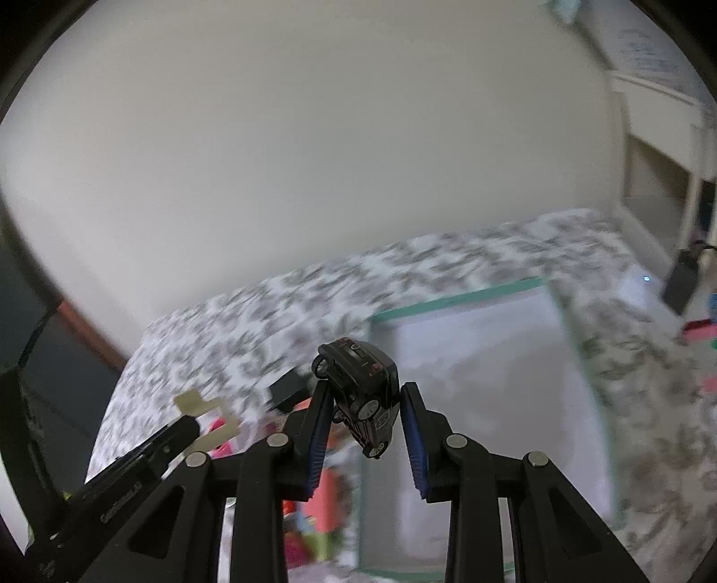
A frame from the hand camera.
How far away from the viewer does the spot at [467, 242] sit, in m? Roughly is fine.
0.42 m
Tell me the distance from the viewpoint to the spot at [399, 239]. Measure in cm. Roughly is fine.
49 cm
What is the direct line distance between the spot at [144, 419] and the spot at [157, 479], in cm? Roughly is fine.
53 cm
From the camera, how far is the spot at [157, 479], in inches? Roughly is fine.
4 in
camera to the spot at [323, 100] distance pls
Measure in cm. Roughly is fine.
33 cm
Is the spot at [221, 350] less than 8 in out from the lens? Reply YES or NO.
NO
